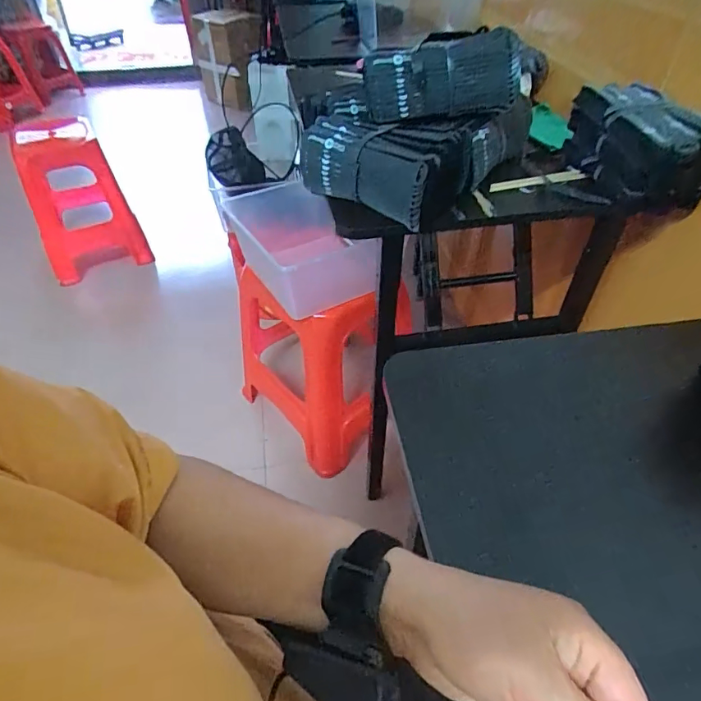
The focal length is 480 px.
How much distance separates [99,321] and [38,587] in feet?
5.93

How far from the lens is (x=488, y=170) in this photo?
2.242 ft

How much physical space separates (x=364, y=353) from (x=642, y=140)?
888 millimetres

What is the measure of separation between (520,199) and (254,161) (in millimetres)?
868

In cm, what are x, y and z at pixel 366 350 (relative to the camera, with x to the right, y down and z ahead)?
(4.7, -0.1, 139.4)

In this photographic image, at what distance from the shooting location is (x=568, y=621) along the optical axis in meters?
0.24

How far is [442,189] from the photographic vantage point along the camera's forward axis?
608 mm

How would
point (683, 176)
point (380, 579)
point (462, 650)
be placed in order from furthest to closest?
point (683, 176) → point (380, 579) → point (462, 650)

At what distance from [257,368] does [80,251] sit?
0.95 meters

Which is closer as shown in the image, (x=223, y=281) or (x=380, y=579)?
(x=380, y=579)

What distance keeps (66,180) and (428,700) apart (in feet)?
5.80

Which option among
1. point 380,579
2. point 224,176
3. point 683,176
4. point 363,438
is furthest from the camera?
point 224,176

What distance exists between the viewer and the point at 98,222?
1.64 meters

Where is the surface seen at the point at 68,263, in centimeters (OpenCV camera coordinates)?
(-100.8, -31.0, 170.4)

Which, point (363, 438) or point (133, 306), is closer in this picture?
point (363, 438)

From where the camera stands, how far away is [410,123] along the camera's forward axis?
651 mm

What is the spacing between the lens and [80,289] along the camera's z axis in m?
1.73

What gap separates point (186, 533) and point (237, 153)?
1.21m

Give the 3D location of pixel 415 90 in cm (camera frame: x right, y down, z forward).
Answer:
(8.7, -34.8, 63.8)

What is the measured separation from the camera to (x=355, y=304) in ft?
3.06

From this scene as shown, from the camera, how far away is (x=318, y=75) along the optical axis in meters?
1.16

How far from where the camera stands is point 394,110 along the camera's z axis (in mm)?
643

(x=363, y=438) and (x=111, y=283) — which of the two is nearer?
(x=363, y=438)
